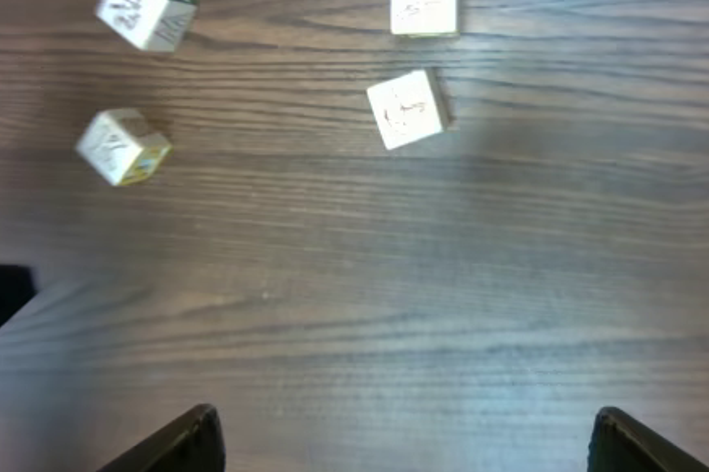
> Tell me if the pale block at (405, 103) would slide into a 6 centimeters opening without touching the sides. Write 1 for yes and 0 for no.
1
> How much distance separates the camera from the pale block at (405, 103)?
0.248 meters
